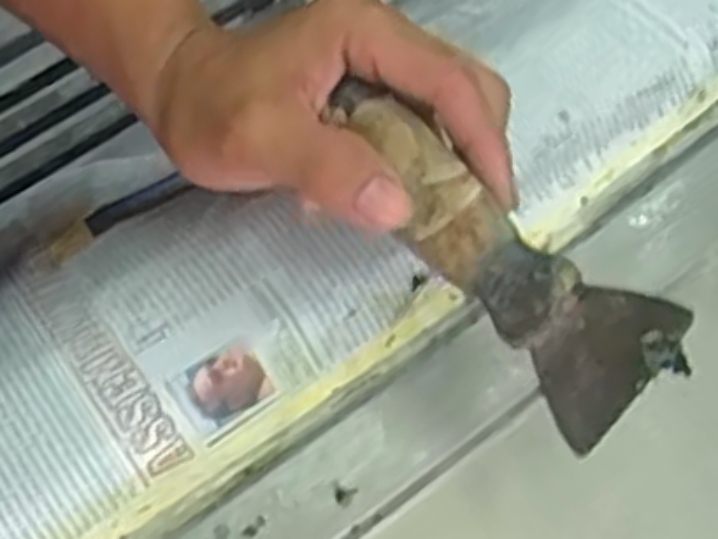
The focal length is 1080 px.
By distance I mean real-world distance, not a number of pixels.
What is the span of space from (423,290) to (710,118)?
0.504 ft

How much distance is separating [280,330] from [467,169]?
94mm

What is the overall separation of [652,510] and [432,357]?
9.3 centimetres

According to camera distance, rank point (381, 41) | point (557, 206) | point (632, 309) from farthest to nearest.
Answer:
point (557, 206) > point (381, 41) > point (632, 309)

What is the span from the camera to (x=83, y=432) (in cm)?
36.7

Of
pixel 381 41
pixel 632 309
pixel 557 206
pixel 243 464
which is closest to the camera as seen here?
pixel 632 309

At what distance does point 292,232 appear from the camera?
0.403m

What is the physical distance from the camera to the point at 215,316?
15.26 inches

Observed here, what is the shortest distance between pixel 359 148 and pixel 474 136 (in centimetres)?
3.7

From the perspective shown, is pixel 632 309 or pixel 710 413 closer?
pixel 632 309

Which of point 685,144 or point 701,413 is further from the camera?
point 685,144

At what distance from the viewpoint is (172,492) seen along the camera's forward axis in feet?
1.236

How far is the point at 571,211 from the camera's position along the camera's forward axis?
0.441 metres

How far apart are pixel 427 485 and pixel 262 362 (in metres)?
0.072

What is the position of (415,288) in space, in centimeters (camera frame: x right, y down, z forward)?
(2.1, 0.7, 41.0)

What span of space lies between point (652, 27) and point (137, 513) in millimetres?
286

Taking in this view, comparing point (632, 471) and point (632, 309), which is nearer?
point (632, 309)

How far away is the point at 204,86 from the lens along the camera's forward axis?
14.25 inches

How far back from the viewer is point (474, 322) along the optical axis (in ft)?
1.327

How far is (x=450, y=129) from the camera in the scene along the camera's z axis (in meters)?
0.346

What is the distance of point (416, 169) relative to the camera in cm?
34.0

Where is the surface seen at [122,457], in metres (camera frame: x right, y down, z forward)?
(-0.081, 0.064, 0.366)

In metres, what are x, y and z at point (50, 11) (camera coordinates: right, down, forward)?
(-0.118, -0.099, 0.404)
